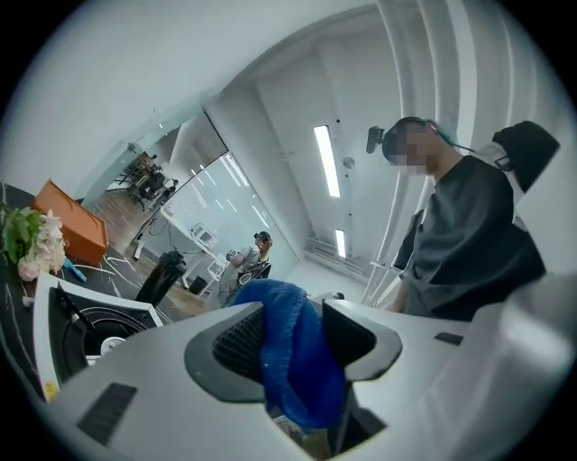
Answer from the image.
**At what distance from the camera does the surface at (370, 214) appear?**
around 8.7 feet

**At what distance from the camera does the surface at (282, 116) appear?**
around 7.1 feet

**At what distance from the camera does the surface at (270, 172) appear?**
around 9.6 feet

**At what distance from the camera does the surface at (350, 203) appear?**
around 9.2 feet

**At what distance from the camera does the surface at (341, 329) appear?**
around 0.3 feet

